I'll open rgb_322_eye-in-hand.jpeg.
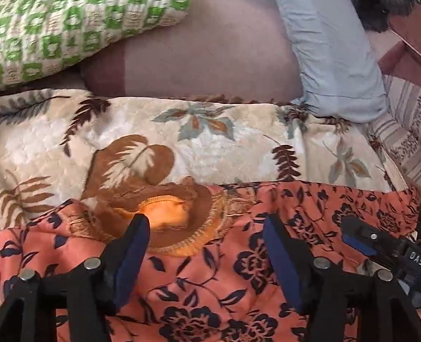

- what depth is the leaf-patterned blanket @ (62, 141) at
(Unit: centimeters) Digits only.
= 32.5
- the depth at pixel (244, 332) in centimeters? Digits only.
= 22.2
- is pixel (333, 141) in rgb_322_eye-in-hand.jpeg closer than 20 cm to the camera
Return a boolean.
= false
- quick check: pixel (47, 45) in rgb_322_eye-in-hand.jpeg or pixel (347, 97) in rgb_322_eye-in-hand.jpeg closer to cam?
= pixel (47, 45) in rgb_322_eye-in-hand.jpeg
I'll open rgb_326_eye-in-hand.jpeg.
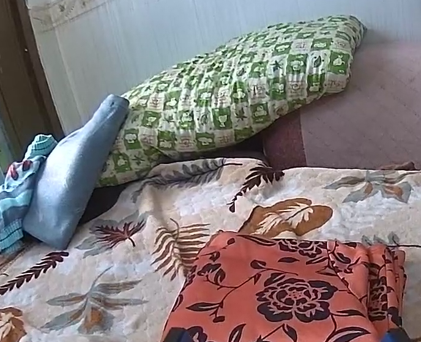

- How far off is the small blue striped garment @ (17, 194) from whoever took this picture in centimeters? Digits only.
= 73.9
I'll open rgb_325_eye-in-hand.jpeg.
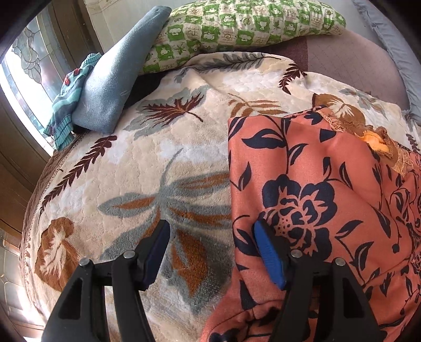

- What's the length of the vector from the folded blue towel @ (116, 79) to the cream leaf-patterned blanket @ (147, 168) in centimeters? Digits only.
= 21.3
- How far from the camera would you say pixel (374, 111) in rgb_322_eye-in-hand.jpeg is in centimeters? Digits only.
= 55.2
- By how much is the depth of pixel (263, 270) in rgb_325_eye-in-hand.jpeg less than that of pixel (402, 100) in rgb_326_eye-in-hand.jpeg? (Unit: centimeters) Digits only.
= 57.0
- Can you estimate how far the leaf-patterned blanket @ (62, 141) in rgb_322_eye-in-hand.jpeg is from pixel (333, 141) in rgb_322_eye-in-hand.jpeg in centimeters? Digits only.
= 58.5
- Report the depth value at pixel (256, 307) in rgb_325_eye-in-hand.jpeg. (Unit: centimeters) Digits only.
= 6.9
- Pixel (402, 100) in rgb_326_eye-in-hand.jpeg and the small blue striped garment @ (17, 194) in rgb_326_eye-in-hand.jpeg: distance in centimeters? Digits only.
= 81.1
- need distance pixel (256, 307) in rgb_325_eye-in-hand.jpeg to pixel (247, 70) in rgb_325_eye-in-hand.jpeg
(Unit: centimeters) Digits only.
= 38.7
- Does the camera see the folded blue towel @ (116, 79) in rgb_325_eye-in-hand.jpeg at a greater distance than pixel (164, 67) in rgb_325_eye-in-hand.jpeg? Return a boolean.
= false
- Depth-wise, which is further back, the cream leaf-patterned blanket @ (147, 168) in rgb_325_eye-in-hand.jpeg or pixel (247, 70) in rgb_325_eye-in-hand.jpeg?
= pixel (247, 70) in rgb_325_eye-in-hand.jpeg
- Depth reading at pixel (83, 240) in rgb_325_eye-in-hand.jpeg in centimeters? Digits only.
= 13.2
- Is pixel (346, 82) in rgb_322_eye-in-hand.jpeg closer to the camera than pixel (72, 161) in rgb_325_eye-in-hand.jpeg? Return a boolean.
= false
